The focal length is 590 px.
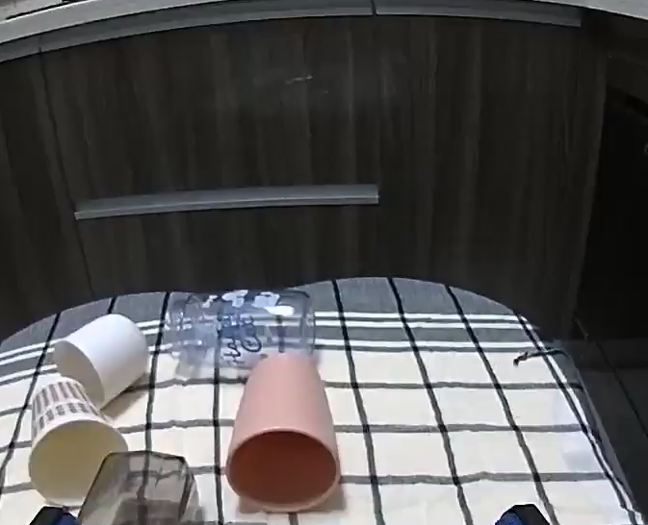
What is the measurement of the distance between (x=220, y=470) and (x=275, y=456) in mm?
50

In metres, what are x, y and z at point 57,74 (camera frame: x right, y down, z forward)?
(-0.482, -0.366, 0.987)

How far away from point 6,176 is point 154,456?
0.943 meters

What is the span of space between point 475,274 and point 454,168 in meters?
0.224

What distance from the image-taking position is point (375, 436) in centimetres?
44.4

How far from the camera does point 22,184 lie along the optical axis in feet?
3.560

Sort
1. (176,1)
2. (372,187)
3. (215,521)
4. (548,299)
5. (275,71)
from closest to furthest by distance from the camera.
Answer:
(215,521), (176,1), (275,71), (372,187), (548,299)

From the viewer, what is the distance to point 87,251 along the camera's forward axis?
1152 mm

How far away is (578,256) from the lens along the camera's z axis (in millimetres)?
1117

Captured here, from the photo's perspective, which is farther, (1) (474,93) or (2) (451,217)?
(2) (451,217)

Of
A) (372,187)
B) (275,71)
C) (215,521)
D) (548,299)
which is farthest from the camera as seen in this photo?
(548,299)

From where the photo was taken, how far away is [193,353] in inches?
19.78

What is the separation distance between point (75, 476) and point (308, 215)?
0.787m

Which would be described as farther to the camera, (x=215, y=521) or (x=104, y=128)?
(x=104, y=128)

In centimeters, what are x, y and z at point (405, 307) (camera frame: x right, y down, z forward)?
(8.5, 4.5, 60.9)

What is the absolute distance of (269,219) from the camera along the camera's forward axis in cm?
111.3

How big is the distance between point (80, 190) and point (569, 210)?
3.099 ft

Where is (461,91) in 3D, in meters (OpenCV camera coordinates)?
(0.241, -0.304, 0.994)

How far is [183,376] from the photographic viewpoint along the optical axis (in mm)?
519

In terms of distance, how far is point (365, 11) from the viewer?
0.939 m

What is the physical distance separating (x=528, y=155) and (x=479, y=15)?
26.9 cm

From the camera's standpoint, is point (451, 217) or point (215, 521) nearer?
point (215, 521)

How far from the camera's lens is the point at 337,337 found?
567 mm
